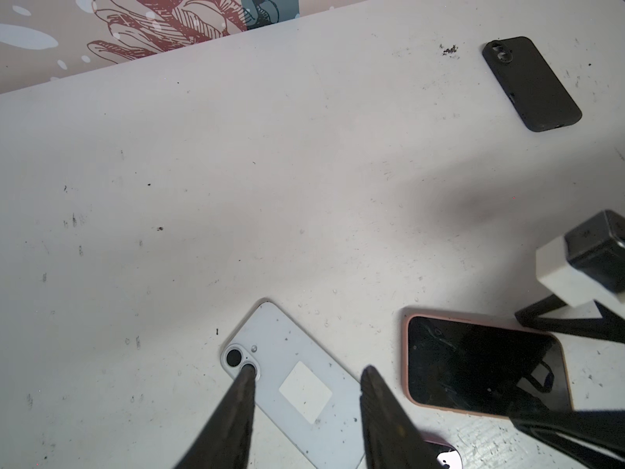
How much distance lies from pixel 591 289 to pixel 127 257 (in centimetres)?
38.1

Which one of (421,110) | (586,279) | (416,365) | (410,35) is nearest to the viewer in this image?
(586,279)

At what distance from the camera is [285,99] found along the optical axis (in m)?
0.353

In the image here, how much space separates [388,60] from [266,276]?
0.336 m

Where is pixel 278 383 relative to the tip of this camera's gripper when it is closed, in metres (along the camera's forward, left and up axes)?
(0.144, 0.028, -0.076)

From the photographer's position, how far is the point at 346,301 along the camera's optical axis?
27.1cm

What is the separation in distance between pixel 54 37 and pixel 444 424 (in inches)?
23.73

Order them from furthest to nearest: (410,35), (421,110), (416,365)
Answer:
1. (410,35)
2. (421,110)
3. (416,365)

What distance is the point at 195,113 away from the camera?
1.119 feet

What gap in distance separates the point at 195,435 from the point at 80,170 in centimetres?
30.5

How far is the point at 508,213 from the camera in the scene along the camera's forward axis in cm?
30.9

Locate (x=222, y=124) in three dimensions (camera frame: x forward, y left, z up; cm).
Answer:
(33.7, 11.7, 13.3)

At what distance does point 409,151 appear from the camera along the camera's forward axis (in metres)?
0.332

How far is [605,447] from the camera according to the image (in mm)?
154

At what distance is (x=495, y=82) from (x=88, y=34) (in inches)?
21.93

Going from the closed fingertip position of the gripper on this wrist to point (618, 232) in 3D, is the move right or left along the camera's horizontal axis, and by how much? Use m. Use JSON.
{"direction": "right", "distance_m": 0.167}

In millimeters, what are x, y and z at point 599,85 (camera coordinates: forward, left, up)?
(376, -405, 196)

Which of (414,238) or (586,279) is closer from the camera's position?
(586,279)

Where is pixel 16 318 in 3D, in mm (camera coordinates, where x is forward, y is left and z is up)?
(255, 292, -78)

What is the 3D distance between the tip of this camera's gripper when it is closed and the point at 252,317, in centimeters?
17.2

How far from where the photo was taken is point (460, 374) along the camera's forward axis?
248 millimetres

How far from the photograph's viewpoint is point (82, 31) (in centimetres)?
33.2

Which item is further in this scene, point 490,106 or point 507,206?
point 490,106

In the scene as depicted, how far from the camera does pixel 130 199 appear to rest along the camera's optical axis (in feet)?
0.982

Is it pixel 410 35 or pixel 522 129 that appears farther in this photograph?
pixel 410 35

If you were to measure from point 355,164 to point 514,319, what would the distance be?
0.740 ft

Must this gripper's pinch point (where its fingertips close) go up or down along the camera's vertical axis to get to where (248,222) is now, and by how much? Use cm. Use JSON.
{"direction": "up", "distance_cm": 6.2}
